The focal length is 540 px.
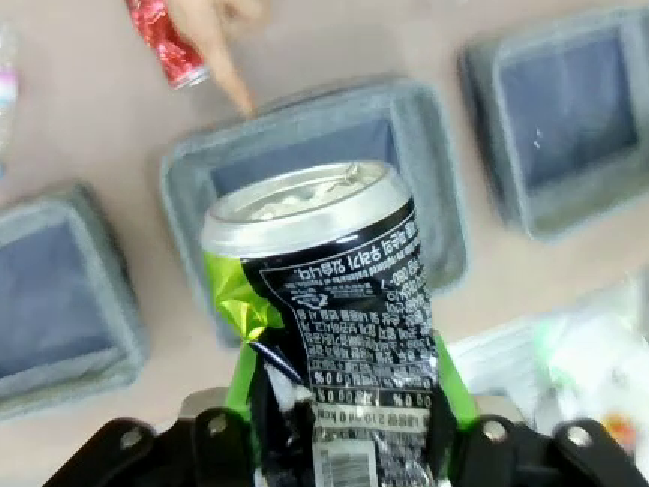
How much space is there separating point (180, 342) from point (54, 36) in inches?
14.87

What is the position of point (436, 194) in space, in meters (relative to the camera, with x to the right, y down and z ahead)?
(0.127, -0.055, 0.605)

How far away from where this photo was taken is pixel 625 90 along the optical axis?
62.6 cm

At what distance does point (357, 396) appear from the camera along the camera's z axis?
12.1 centimetres

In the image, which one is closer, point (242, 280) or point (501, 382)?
point (242, 280)

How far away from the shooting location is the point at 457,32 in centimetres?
57.9

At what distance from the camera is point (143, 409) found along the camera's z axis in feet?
2.100

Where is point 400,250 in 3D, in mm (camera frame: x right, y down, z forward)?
(16, 2, 115)

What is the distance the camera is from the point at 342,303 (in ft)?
0.377

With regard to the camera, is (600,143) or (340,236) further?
(600,143)

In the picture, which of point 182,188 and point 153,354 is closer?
point 182,188

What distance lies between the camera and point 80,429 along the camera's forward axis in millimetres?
633

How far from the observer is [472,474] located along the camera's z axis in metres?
0.093

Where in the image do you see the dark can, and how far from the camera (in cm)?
(334, 291), 11.4 cm

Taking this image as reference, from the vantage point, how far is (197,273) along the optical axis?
0.538 m

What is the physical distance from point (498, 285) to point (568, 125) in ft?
0.732

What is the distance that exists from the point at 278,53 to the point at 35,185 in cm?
30.6

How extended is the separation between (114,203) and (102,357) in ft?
0.609
